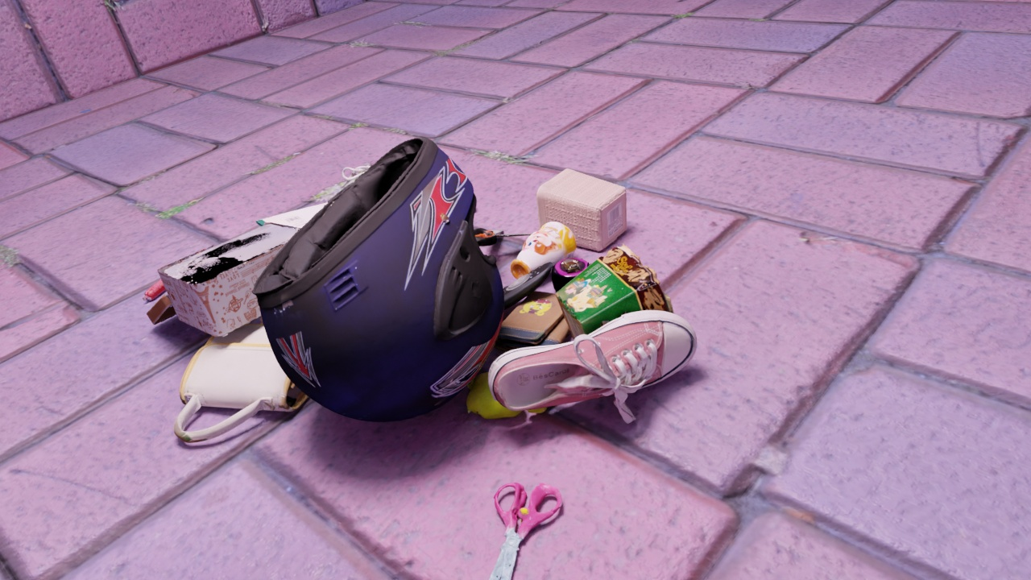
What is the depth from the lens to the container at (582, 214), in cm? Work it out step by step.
Edge pixels: (538, 210), (626, 210)
True span across the line of sight ≈ 13.4 cm
Span in pixels = 626 − 538 = 88 px
Focal length ≈ 740 px
Depth = focal length × true span ÷ span in pixels = 740 × 13.4 ÷ 88 = 112.7 cm
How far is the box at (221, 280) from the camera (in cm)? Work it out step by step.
Edge pixels: (150, 320), (295, 230)
True span across the line of sight ≈ 23.9 cm
Span in pixels = √((295 − 150)² + (320 − 230)²) = 171 px
Depth = focal length × true span ÷ span in pixels = 740 × 23.9 ÷ 171 = 103.4 cm
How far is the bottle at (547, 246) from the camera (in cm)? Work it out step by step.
Edge pixels: (510, 269), (573, 233)
True span across the line of sight ≈ 10.4 cm
Span in pixels = √((573 − 510)² + (269 − 233)²) = 73 px
Depth = focal length × true span ÷ span in pixels = 740 × 10.4 ÷ 73 = 105.4 cm
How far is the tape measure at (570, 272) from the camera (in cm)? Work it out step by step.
Edge pixels: (553, 287), (587, 261)
True span across the line of sight ≈ 5.9 cm
Span in pixels = √((587 − 553)² + (287 − 261)²) = 43 px
Depth = focal length × true span ÷ span in pixels = 740 × 5.9 ÷ 43 = 101.5 cm
